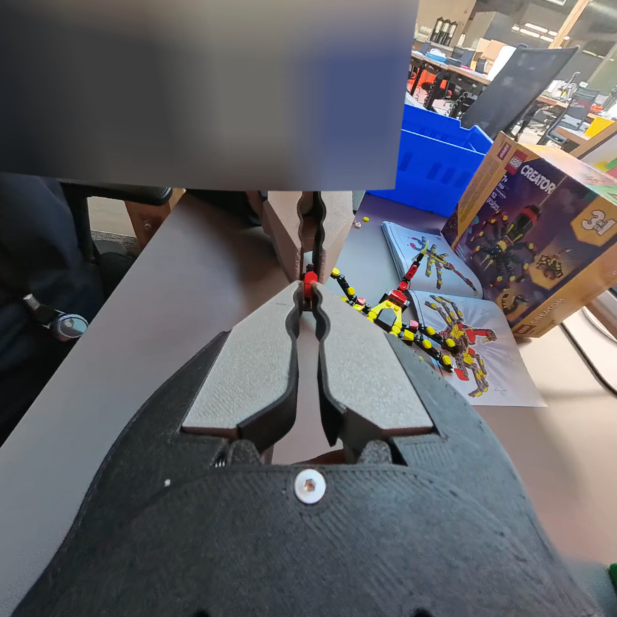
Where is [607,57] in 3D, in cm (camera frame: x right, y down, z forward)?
(469.3, -394.2, 406.3)

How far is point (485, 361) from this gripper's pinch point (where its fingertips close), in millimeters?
211

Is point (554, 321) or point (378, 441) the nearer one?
point (378, 441)

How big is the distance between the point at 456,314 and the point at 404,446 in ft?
0.845

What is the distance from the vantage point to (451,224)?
385 millimetres

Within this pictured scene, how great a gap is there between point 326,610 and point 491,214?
0.380 meters

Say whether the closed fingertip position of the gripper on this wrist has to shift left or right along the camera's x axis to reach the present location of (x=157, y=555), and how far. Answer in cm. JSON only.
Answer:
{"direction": "left", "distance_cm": 2.4}

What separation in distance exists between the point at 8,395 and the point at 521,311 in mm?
481

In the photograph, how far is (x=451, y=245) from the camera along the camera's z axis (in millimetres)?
381

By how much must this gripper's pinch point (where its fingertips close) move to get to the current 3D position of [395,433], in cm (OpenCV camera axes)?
(2.2, 4.5, -8.9)

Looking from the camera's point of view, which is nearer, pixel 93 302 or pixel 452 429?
pixel 452 429

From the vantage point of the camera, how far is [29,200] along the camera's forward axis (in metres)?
0.211

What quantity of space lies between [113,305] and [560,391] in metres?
0.411

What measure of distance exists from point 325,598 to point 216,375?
0.055m

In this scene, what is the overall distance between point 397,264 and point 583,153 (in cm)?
26.1

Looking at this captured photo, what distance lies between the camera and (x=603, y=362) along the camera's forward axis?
0.284 meters

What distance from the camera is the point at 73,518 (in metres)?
0.129

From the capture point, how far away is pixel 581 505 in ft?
0.606

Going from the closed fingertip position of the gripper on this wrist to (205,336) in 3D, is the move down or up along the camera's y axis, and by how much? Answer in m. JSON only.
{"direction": "down", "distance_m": 0.037}

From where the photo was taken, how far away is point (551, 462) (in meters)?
0.200

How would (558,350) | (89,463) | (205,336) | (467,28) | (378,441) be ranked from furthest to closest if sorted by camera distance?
(467,28) → (558,350) → (205,336) → (89,463) → (378,441)

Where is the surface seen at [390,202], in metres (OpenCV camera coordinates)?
(0.142, -0.183, 0.447)

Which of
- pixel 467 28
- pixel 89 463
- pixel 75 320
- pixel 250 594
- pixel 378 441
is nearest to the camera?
pixel 250 594

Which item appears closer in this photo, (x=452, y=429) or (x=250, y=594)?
(x=250, y=594)

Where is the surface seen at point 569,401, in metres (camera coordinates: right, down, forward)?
(0.245, 0.088, 0.243)

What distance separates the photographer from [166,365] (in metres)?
0.188

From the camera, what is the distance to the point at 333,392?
0.240ft
